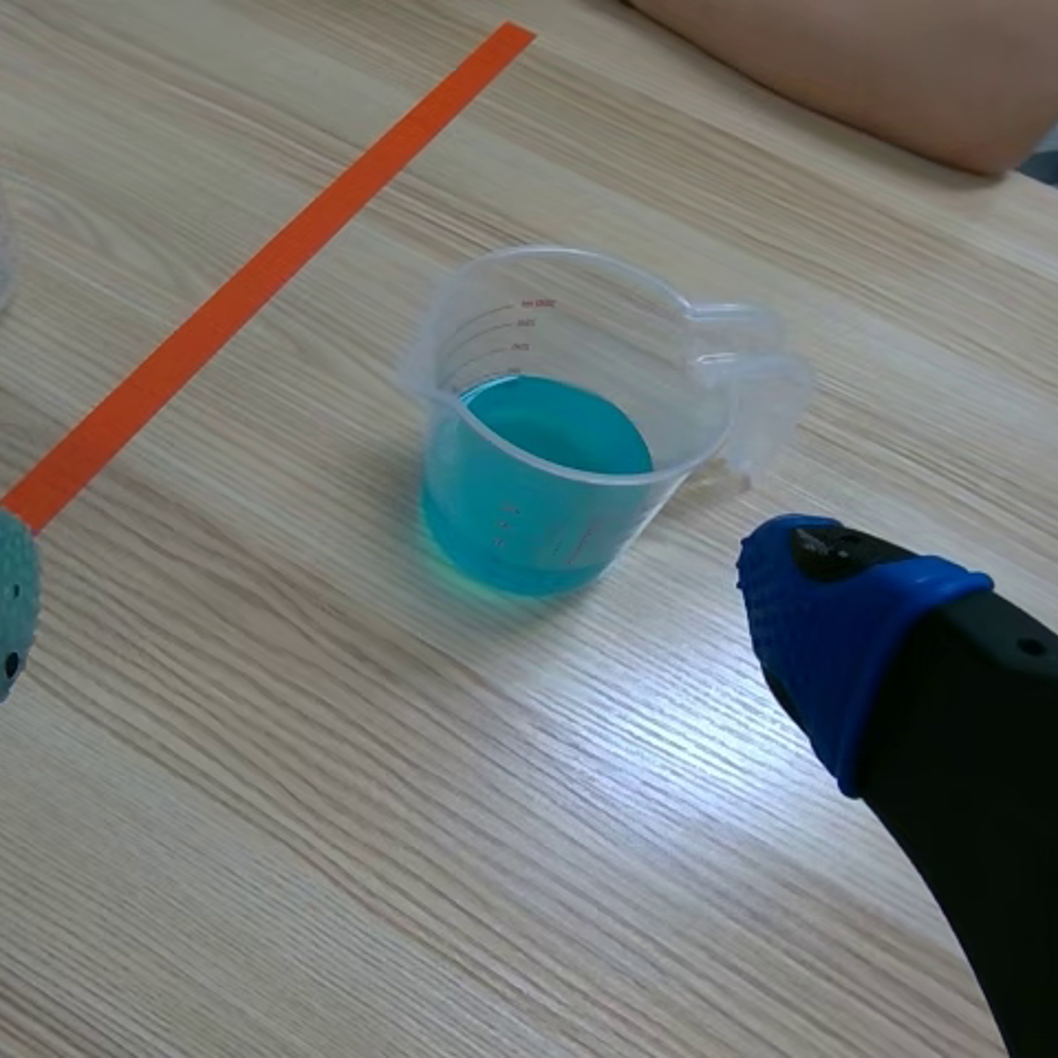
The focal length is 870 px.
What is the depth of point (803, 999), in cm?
26.3
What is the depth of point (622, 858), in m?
0.28
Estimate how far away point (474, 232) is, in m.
0.40
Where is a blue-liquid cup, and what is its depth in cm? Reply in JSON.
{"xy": [532, 474], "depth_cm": 24.1}
